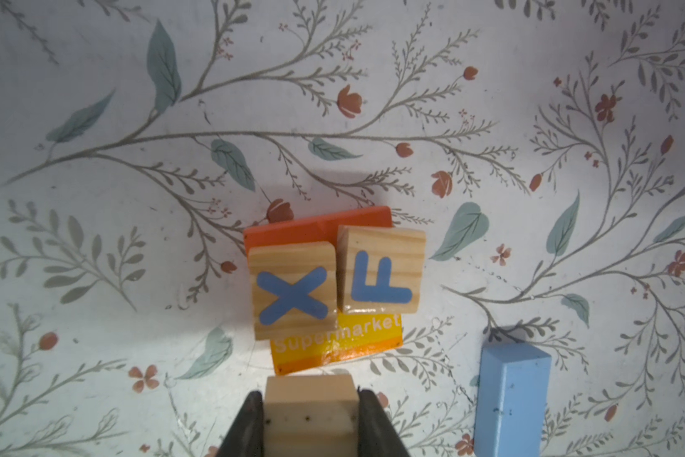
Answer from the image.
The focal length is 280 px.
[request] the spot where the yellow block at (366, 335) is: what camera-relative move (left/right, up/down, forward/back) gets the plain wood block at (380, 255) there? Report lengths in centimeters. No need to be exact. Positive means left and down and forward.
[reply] 0, 3, 2
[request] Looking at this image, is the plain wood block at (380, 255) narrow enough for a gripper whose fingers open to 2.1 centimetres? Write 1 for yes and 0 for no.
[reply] 0
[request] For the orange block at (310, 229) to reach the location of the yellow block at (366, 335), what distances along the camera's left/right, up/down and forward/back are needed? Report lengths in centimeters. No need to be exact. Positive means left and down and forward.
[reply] -2, 4, 1
